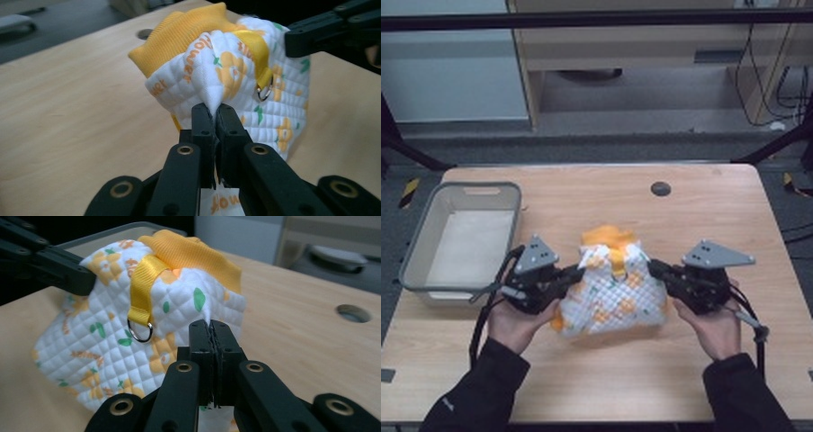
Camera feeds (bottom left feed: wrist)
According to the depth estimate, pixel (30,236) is 6 in from the camera.
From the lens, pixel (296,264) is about 61 in away.
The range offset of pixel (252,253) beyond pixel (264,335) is 42 in.
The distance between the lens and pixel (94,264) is 6 in.
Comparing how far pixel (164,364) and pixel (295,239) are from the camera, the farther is pixel (295,239).
